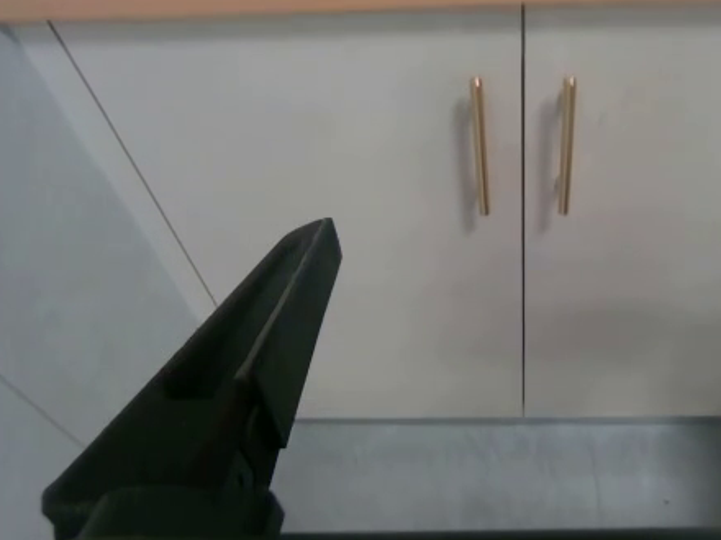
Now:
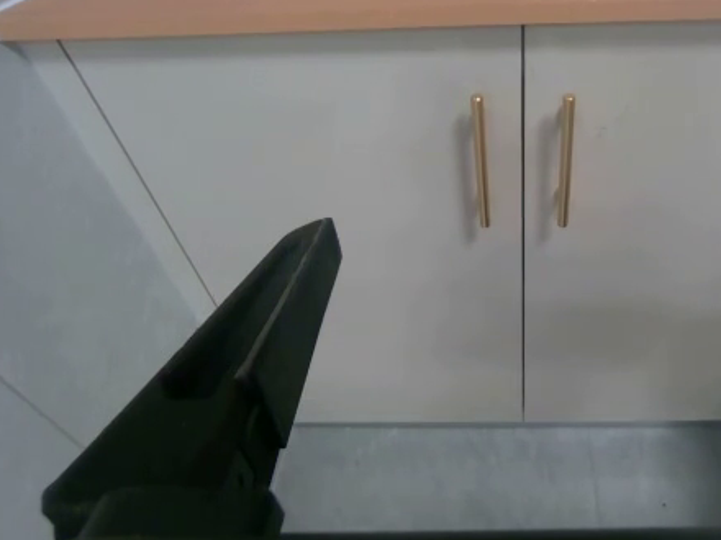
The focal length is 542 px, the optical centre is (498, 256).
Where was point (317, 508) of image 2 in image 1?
[315, 506]
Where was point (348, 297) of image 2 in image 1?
[346, 289]
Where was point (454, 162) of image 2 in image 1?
[453, 150]
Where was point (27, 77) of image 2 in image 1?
[19, 62]
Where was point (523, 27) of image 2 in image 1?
[523, 5]
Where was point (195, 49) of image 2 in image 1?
[190, 33]
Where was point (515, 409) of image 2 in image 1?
[515, 407]
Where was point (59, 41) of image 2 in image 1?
[51, 24]
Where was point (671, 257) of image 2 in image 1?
[673, 248]
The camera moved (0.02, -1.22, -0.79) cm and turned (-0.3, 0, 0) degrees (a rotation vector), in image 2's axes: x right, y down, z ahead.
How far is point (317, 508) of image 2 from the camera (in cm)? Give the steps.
In image 1: (315, 506)
Lens distortion: small
Without the rotation = (315, 506) rotated by (0.3, 0, 0) degrees = (315, 503)
Disparity in y = 503 - 508 = -5 px, too small to triangulate
Depth by eye: about 86.4 cm
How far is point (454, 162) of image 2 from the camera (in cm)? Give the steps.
In image 1: (453, 150)
Lens distortion: small
Without the rotation = (453, 150) rotated by (0.3, 0, 0) degrees = (453, 147)
Disparity in y = 147 - 162 = -15 px
Pixels from centre = 147 - 256 = -109 px
Depth = (focal length * move down - pixels from centre * move ahead) / disparity = (542 * (-1.22) - (-109) * (-0.79)) / (-15) = (-661.24 - 86.11) / (-15) = -747.35 / (-15) = 49.8 cm
